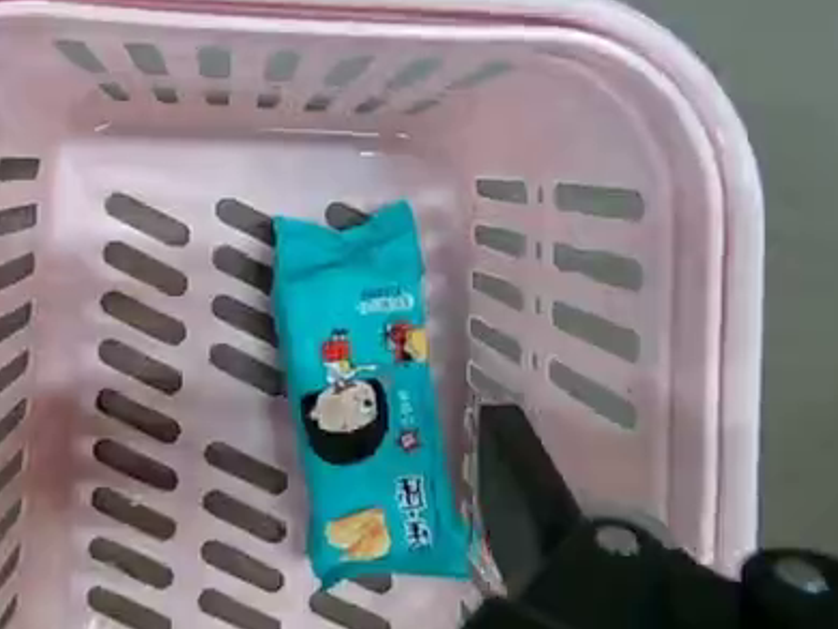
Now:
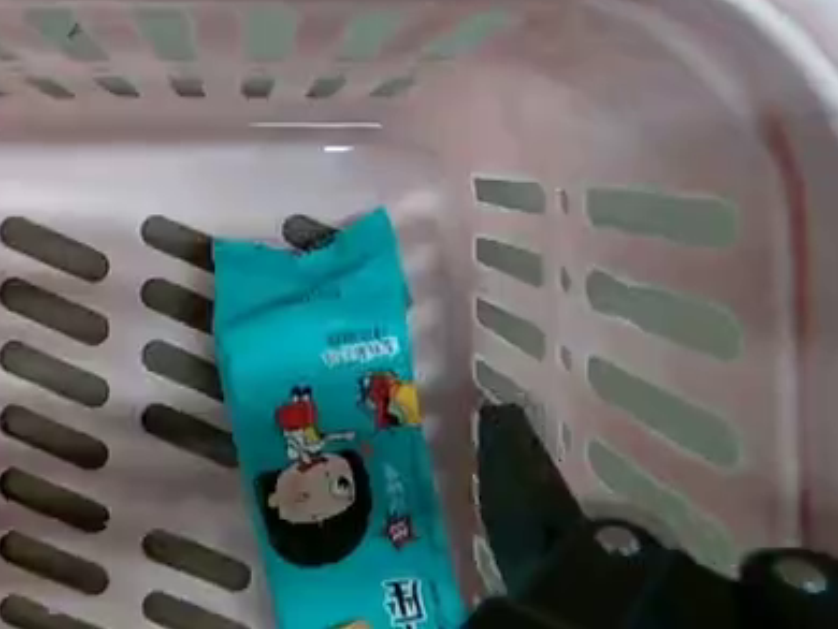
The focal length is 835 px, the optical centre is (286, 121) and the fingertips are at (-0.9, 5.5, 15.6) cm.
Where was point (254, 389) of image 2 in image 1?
[303, 330]
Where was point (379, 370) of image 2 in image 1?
[398, 319]
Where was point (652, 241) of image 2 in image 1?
[596, 220]
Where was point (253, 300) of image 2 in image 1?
[305, 264]
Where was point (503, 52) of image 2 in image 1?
[501, 90]
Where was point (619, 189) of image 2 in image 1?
[578, 185]
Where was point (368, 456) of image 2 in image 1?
[387, 383]
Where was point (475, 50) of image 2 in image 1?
[482, 87]
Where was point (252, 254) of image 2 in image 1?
[304, 230]
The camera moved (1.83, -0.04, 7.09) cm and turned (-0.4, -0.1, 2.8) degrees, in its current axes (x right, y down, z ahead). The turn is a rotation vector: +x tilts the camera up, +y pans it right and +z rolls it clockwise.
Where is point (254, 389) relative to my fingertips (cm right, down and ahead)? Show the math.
In image 1: (303, 330)
Lens distortion: small
Corrected for the turn = (303, 330) rotated by (0.4, 0.1, -2.8) degrees = (314, 323)
Parallax in y = 323 - 389 = -66 px
Pixels from centre = 323 - 121 = 202 px
Depth = (focal length * move down - pixels from centre * move ahead) / parallax = (835 * (-0.04) - 202 * 7.09) / (-66) = (-33.4 - 1432.18) / (-66) = -1465.58 / (-66) = 22.2 cm
Right of the camera = (x - centre x) * depth / focal length = (254 - 286) * 22.2 / 835 = -0.9 cm
Down from the camera = (y - centre y) * depth / focal length = (389 - 121) * 22.2 / 835 = 7.1 cm
From the fingertips = (right, down, depth) - fingertips = (-0.9, 7.1, 22.2) - (-0.9, 5.5, 15.6) = (0.0, 1.6, 6.6) cm
Would closing now pinch that exact spot? no
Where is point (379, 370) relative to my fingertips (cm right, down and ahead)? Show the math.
In image 1: (398, 319)
Lens distortion: small
Corrected for the turn = (398, 319) rotated by (0.4, 0.1, -2.8) degrees = (409, 307)
Parallax in y = 307 - 370 = -63 px
Pixels from centre = 307 - 121 = 186 px
Depth = (focal length * move down - pixels from centre * move ahead) / parallax = (835 * (-0.04) - 186 * 7.09) / (-63) = (-33.4 - 1318.74) / (-63) = -1352.14 / (-63) = 21.5 cm
Right of the camera = (x - centre x) * depth / focal length = (379 - 286) * 21.5 / 835 = 2.4 cm
Down from the camera = (y - centre y) * depth / focal length = (370 - 121) * 21.5 / 835 = 6.4 cm
From the fingertips = (right, down, depth) - fingertips = (2.4, 6.4, 21.5) - (-0.9, 5.5, 15.6) = (3.3, 0.9, 5.9) cm
Would closing now pinch that exact spot? no
